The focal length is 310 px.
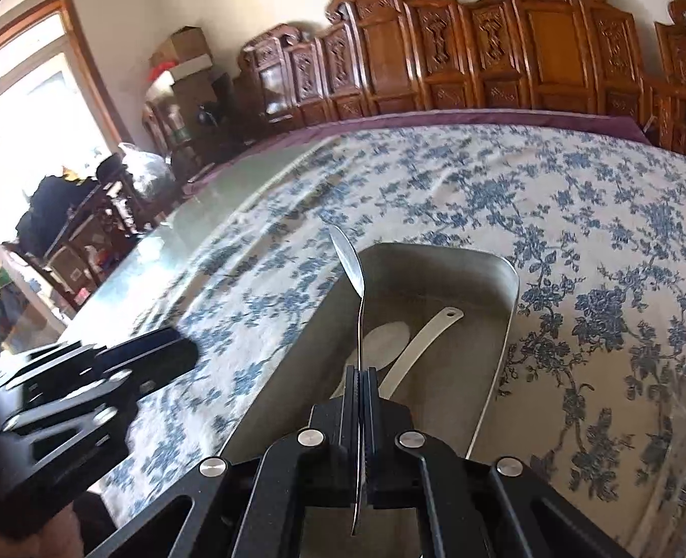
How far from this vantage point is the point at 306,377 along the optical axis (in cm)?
20.2

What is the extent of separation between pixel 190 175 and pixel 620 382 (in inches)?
74.29

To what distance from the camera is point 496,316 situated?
0.693ft

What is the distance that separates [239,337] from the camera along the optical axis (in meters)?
0.297

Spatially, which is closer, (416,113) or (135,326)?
(135,326)

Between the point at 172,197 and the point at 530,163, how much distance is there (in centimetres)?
175.9

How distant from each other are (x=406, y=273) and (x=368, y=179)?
27.0 centimetres

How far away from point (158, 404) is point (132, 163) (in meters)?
1.963

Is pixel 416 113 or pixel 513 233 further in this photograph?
pixel 416 113

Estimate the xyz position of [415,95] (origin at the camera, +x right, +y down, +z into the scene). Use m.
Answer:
(0.292, -0.779, 1.126)

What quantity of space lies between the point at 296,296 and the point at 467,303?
16.8 cm

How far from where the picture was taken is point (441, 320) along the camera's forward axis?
21.7 centimetres

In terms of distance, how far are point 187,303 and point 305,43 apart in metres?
1.511

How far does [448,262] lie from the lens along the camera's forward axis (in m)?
0.215

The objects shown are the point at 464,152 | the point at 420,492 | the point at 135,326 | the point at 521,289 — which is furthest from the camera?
the point at 464,152

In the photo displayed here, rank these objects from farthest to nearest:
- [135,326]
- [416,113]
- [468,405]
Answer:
1. [416,113]
2. [135,326]
3. [468,405]

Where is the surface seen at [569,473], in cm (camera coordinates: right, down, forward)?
(12.9, 10.9, 11.7)

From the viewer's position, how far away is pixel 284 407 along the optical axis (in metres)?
0.186

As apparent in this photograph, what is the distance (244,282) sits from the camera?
0.369 meters

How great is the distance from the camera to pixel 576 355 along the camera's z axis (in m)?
0.167

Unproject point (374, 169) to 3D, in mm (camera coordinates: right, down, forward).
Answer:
(51, -182, 493)

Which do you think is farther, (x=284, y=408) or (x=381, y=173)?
(x=381, y=173)

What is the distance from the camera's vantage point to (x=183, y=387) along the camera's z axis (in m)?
0.269
